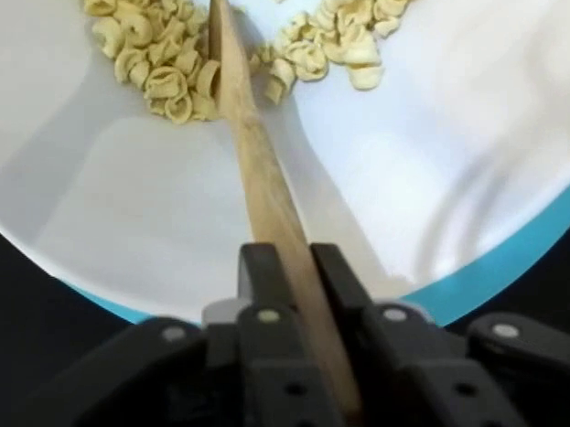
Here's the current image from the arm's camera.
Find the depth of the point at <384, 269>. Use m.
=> about 0.28 metres
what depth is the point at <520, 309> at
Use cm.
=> about 45 centimetres
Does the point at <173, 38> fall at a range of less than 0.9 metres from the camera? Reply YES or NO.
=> YES
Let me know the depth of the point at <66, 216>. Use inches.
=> about 11 inches
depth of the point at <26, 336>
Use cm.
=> about 45 centimetres
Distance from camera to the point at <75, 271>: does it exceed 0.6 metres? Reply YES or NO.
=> NO
